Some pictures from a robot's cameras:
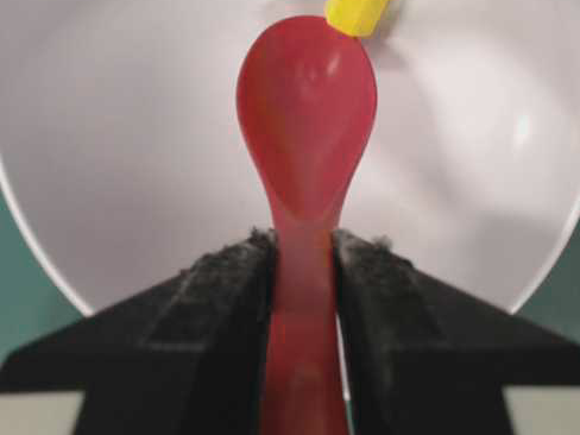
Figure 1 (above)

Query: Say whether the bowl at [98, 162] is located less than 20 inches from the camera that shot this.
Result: yes
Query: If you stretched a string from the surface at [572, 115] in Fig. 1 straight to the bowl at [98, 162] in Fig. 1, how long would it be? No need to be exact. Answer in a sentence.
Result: The real-world distance between the surface at [572, 115] in Fig. 1 and the bowl at [98, 162] in Fig. 1 is approximately 5 inches.
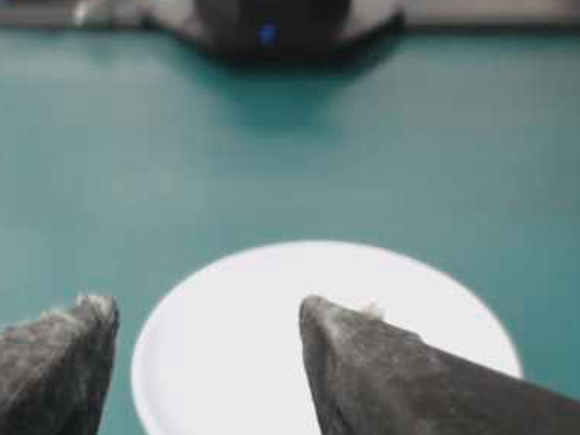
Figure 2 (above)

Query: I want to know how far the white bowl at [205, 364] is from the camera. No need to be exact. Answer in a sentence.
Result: In camera coordinates, the white bowl at [205, 364] has a depth of 17 inches.
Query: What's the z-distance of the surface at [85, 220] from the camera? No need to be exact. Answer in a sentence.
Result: The surface at [85, 220] is at a depth of 22 inches.
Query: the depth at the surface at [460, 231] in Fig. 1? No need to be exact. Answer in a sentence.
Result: Seen from the camera, the surface at [460, 231] in Fig. 1 lies at a depth of 8 inches.
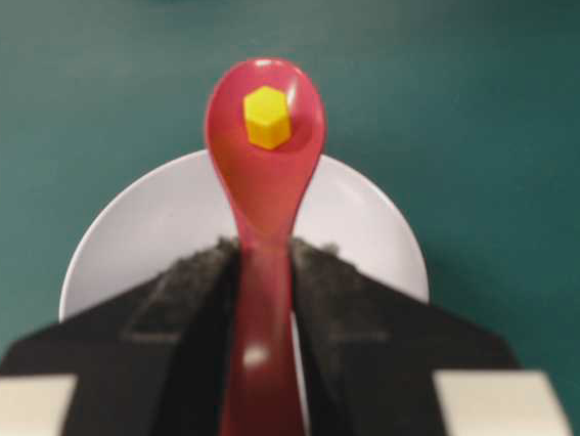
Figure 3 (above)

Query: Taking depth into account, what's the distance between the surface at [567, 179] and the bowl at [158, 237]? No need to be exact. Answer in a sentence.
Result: Going straight from the surface at [567, 179] to the bowl at [158, 237] covers 9 inches.
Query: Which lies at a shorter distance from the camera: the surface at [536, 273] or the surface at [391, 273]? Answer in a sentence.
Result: The surface at [536, 273] and the surface at [391, 273] differ in depth, and the closer of them is the surface at [391, 273].
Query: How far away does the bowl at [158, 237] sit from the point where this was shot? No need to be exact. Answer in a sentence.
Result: The distance between the lens and the bowl at [158, 237] is 13 inches.
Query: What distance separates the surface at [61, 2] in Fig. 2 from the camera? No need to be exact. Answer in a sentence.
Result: The distance between the lens and the surface at [61, 2] in Fig. 2 is 32 inches.
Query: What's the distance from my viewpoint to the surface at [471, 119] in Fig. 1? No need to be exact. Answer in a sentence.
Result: Judging by eye, the surface at [471, 119] in Fig. 1 is 8 inches from the camera.
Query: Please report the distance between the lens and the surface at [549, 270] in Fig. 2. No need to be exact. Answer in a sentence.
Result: Measured from the camera, the surface at [549, 270] in Fig. 2 is 21 inches away.
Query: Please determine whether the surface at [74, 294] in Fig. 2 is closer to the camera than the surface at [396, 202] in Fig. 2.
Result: yes
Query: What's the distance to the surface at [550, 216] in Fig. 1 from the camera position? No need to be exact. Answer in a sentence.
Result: The camera's distance to the surface at [550, 216] in Fig. 1 comes out to 7 inches.
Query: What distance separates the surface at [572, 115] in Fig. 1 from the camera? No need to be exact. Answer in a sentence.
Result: The distance from the camera to the surface at [572, 115] in Fig. 1 is 7 inches.
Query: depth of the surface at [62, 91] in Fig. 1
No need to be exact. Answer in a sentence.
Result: The image puts the surface at [62, 91] in Fig. 1 at a depth of 8 inches.
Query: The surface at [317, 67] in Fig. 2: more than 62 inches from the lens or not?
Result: no
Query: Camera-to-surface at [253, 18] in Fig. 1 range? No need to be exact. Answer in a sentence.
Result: Along the camera's viewing axis, the surface at [253, 18] in Fig. 1 is 9 inches out.
